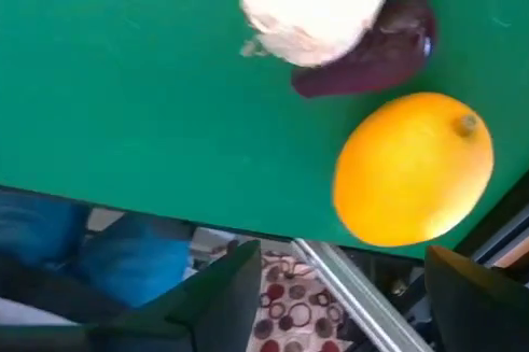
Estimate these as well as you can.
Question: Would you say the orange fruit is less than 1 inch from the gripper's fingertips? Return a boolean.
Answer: False

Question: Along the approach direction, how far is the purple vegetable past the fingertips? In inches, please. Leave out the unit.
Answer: 1.0

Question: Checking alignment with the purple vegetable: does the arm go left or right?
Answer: right

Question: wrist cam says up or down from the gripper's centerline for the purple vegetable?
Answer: up

